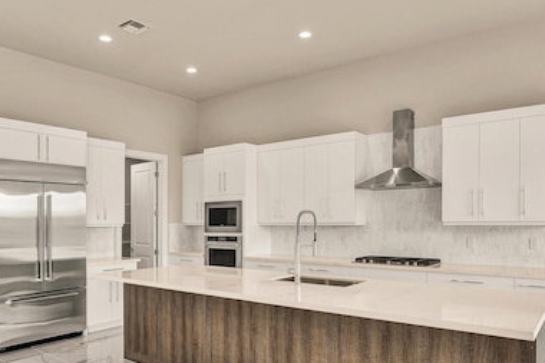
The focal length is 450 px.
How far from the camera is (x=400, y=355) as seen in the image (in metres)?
2.44

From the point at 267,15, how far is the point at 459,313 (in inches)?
130

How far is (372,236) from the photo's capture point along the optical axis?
5.39 meters

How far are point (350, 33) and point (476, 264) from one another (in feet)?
8.99

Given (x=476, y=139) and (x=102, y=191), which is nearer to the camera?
(x=476, y=139)

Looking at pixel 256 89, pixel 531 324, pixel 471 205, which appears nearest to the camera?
pixel 531 324

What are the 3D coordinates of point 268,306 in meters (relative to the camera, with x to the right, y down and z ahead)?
(-0.02, 0.86, 3.01)

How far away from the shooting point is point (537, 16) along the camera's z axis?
14.7 feet

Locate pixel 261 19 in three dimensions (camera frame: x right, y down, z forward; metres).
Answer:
(-0.10, -1.55, 4.49)

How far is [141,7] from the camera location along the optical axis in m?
4.23

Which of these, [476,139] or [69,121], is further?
[69,121]

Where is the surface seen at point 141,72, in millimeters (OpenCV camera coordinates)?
(-1716, -1405, 6013)

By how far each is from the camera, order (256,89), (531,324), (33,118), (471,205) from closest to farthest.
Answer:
1. (531,324)
2. (471,205)
3. (33,118)
4. (256,89)

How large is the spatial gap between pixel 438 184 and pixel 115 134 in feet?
13.7

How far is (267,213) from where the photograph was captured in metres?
5.98

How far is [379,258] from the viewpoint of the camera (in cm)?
492

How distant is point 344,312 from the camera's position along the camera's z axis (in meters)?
2.24

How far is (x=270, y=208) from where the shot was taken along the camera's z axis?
596 cm

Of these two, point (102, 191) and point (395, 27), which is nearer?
point (395, 27)

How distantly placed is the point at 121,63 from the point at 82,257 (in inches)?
95.0

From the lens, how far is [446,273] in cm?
420

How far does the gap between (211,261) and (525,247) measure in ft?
12.5

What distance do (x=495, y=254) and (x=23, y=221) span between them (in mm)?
4859
